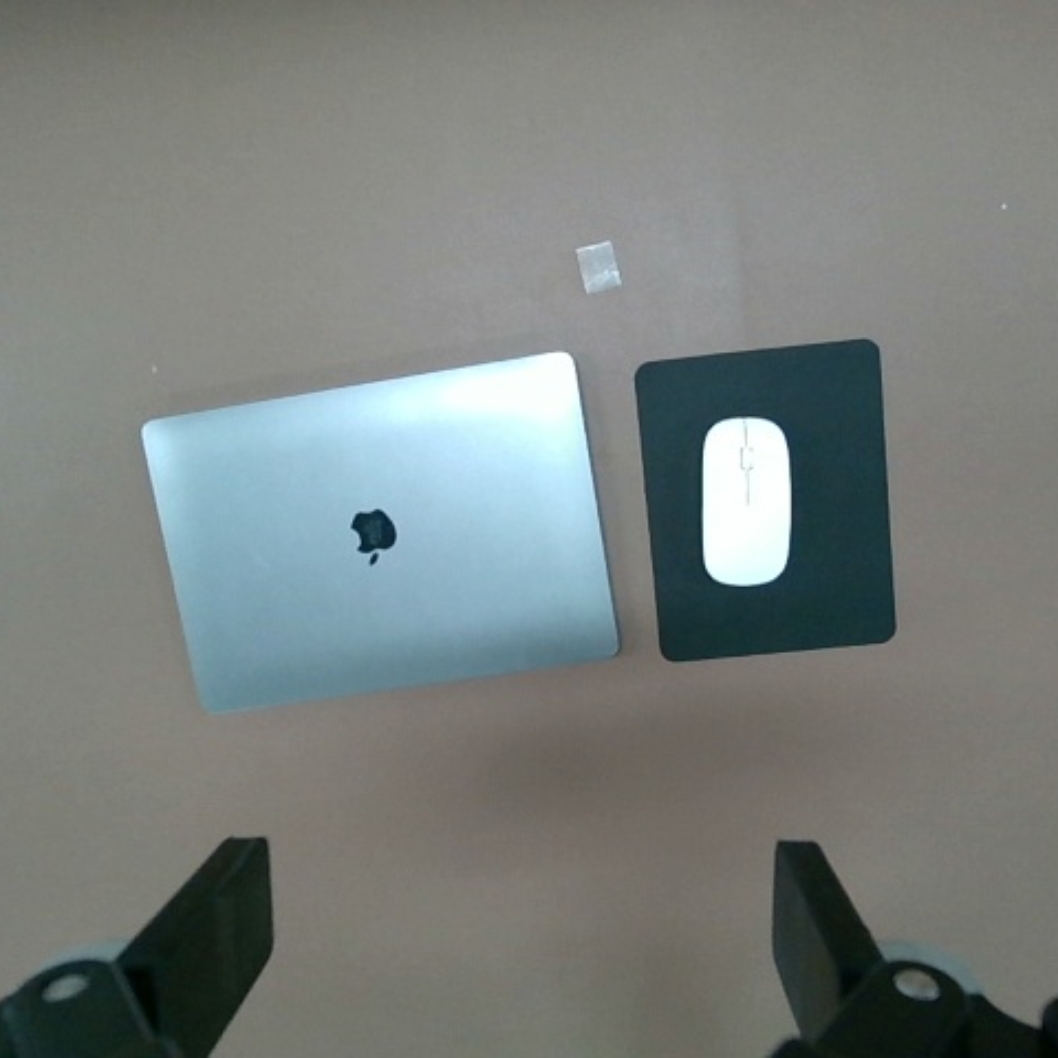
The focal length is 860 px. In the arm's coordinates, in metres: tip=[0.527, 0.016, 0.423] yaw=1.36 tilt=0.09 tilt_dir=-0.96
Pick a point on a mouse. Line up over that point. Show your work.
Mouse: pixel (748, 501)
Going straight down, the gripper lands at: (601, 535)
Gap right in the picture ~ 0.099 m
Gap up in the picture ~ 0.020 m
Picture right, in the arm's axes = (cos(yaw), sin(yaw)) = (cos(1.36), sin(1.36)) = (0.209, 0.978)
Picture up, in the arm's axes = (-sin(yaw), cos(yaw)) = (-0.978, 0.209)
Move = gap right * picture right + gap up * picture up = 0.099 * (0.209, 0.978) + 0.020 * (-0.978, 0.209) = (0.001, 0.101) m
Goal = tip + move = (0.527, 0.016) + (0.001, 0.101) = (0.528, 0.117) m
Distance to move = sqrt(0.001**2 + 0.101**2) = 0.101 m
Lined up already (within 0.02 m)? 0.101 >= 0.02, so no
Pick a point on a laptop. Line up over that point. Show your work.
Laptop: pixel (380, 532)
Going straight down, the gripper lands at: (601, 535)
Gap right in the picture ~ -0.150 m
Gap up in the picture ~ 0.005 m
Picture right, in the arm's axes = (cos(yaw), sin(yaw)) = (cos(1.36), sin(1.36)) = (0.209, 0.978)
Picture up, in the arm's axes = (-sin(yaw), cos(yaw)) = (-0.978, 0.209)
Move = gap right * picture right + gap up * picture up = -0.150 * (0.209, 0.978) + 0.005 * (-0.978, 0.209) = (-0.036, -0.146) m
Goal = tip + move = (0.527, 0.016) + (-0.036, -0.146) = (0.491, -0.130) m
Distance to move = sqrt((-0.036)**2 + (-0.146)**2) = 0.150 m
Lined up already (within 0.02 m)? 0.150 >= 0.02, so no
